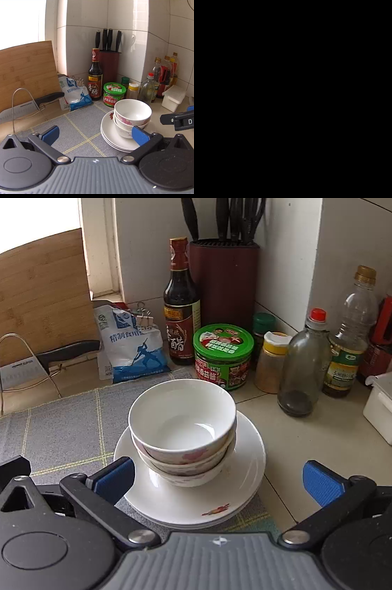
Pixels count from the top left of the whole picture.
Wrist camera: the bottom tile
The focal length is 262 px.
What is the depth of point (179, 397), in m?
0.291
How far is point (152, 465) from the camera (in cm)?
24.6
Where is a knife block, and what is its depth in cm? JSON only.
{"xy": [225, 282], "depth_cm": 43.7}
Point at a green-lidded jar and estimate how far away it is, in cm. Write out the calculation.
Position in the image: (223, 356)
Edges: (194, 350), (249, 361)
Size in pixels = √((249 − 194)² + (361 − 350)²) = 56 px
Physical size ≈ 9.3 cm
Distance from the camera = focal length × physical size / size in pixels = 262 × 9.3 / 56 = 43.5 cm
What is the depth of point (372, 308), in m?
0.345
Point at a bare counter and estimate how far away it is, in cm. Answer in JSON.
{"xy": [327, 440], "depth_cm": 37.5}
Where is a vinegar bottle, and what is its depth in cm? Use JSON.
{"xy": [181, 300], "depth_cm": 42.4}
